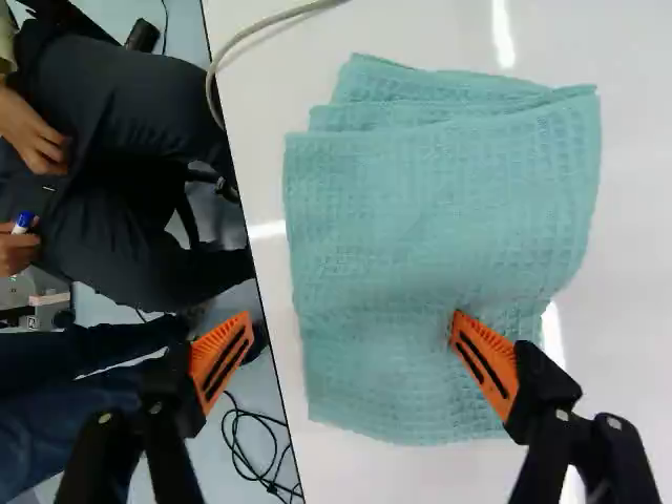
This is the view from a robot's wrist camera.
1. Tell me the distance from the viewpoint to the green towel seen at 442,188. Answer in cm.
approx. 15.4 cm
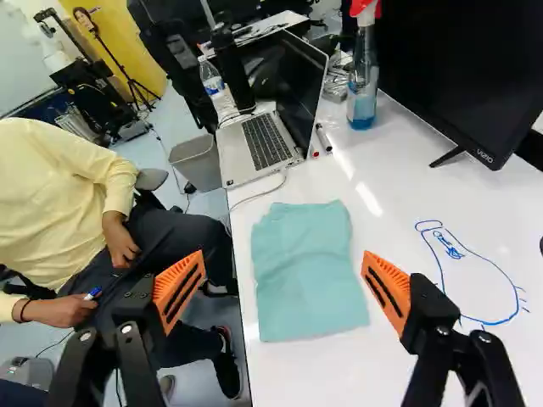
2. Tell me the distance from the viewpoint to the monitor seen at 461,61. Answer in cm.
approx. 31.9 cm
